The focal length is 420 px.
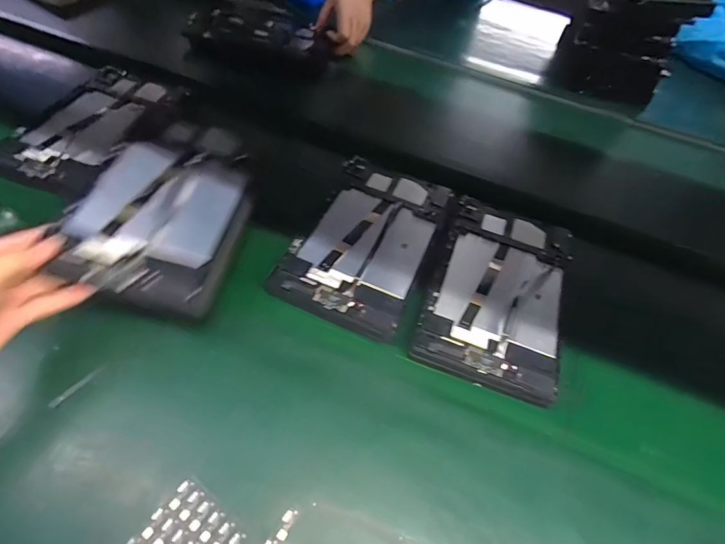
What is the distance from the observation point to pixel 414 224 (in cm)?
53.1

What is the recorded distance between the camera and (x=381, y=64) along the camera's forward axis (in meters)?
1.13

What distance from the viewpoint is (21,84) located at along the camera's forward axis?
683 mm

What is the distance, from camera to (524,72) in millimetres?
901

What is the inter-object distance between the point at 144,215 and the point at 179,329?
0.12 metres

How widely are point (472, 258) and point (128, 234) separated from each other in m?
0.37

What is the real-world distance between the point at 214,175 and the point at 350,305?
0.714 feet

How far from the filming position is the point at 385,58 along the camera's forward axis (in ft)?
3.70

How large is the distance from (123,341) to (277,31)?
663 mm

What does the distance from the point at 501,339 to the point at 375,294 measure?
141mm

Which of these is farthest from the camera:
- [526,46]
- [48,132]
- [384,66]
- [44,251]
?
[384,66]

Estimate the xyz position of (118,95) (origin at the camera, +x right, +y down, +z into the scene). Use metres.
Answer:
(-0.366, -0.265, 0.630)

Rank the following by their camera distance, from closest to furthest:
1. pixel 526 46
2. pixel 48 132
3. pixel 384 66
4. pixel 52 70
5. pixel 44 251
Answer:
pixel 44 251
pixel 48 132
pixel 52 70
pixel 526 46
pixel 384 66

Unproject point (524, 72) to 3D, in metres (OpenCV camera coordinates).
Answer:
(0.349, -0.427, 0.901)

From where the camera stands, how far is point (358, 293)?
461 mm

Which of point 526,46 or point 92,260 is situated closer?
point 92,260

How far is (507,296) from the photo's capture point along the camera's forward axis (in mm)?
473

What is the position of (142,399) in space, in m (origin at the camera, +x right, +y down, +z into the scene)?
(-0.210, 0.122, 0.400)

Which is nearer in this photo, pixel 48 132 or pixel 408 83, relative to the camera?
pixel 48 132

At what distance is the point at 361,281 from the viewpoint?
0.47m

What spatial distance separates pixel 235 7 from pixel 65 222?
59.4 centimetres

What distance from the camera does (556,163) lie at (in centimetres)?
94.9
